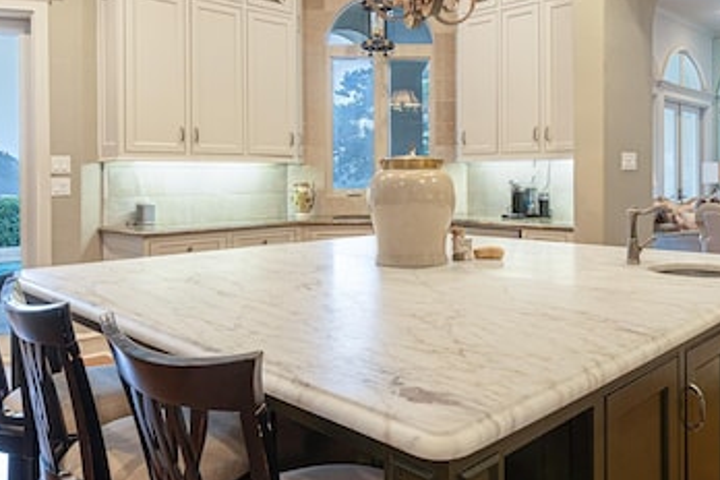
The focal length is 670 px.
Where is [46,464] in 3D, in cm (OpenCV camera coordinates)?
(-68, 49, 158)

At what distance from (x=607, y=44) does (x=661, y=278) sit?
8.55 ft

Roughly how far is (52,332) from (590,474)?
3.38ft

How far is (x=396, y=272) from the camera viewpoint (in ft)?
6.70

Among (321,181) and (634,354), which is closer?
(634,354)

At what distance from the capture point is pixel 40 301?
1.96 metres

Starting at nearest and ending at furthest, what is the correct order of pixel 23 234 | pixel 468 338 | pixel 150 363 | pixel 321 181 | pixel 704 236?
pixel 150 363
pixel 468 338
pixel 704 236
pixel 23 234
pixel 321 181

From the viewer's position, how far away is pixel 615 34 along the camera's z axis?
3.98 meters

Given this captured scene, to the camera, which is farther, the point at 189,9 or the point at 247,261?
the point at 189,9

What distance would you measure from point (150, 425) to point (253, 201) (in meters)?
4.59

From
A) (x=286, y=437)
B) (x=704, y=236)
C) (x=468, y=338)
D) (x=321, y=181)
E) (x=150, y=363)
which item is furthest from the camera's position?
(x=321, y=181)

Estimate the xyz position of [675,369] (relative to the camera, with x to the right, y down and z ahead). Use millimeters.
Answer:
(643, 263, 1309)

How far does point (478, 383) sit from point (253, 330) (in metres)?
0.53

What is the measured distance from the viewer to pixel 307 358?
1.11 metres

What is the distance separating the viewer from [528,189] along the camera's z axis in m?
5.32

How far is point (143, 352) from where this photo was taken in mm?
1009

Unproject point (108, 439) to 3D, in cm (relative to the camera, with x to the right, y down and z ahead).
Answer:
(-56, 45, 161)

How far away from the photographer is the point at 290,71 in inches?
212

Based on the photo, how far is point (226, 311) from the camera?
4.96ft

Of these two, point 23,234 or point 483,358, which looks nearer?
point 483,358

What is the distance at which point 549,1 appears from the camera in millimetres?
4591

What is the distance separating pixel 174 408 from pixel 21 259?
4.20 m

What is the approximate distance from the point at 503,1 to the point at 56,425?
435 cm
